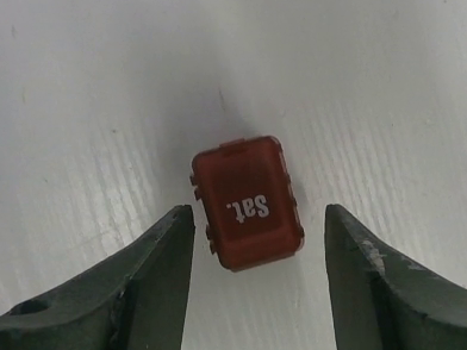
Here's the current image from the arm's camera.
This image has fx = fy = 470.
The distance between the lens and the red box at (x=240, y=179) is 6 inches.
